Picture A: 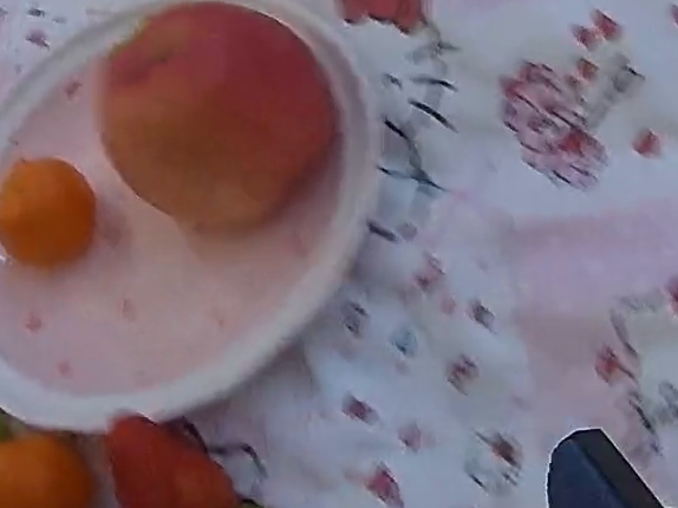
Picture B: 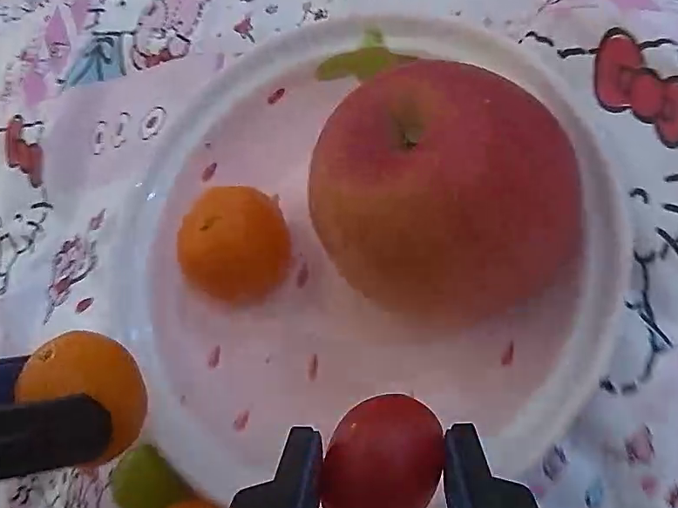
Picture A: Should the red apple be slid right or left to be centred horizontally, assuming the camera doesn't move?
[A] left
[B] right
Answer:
B
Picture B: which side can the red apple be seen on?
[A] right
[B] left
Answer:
A
